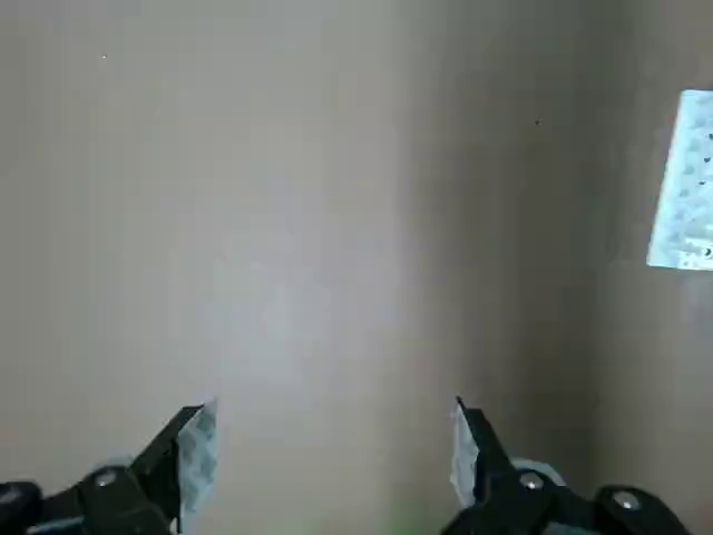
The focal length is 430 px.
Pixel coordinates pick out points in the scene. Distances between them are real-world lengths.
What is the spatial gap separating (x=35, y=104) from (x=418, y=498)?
0.753 metres

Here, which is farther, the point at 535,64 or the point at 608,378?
the point at 608,378

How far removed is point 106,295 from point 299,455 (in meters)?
0.355

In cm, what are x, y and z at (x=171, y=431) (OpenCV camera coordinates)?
(-5.3, 4.4, 12.1)

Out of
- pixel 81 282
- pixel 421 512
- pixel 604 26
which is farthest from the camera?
pixel 421 512

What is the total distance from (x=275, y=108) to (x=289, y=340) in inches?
12.05

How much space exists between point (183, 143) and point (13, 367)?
407 millimetres

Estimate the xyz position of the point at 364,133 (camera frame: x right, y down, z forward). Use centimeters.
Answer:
(0.8, -17.8, 54.6)

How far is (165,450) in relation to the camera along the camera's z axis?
11.2 cm

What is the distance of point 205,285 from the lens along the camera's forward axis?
58.7 cm

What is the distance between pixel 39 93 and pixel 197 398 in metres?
0.448

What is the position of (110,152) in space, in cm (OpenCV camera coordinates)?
(-31.9, -15.7, 55.3)

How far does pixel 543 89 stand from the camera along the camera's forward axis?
0.533 meters

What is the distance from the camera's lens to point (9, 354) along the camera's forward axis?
60.8 cm

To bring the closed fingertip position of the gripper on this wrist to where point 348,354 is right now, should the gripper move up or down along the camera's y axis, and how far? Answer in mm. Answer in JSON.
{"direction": "down", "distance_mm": 63}

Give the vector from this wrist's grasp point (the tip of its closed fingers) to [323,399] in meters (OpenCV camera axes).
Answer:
(-0.042, 0.129, 0.463)

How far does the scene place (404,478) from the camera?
0.642 meters

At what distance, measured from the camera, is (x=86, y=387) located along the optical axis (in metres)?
0.617

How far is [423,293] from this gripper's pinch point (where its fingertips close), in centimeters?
44.2

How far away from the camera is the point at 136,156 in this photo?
554 millimetres

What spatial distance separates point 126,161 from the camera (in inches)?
21.85

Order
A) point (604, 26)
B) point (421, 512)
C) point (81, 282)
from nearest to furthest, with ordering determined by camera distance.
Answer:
point (604, 26), point (81, 282), point (421, 512)

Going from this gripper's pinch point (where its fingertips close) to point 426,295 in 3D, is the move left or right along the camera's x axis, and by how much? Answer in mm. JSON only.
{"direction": "right", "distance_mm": 100}

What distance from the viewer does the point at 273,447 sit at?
634 mm

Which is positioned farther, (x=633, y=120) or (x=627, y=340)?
(x=627, y=340)

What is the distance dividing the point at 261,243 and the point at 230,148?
0.416 ft

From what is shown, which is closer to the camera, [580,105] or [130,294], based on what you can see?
[580,105]
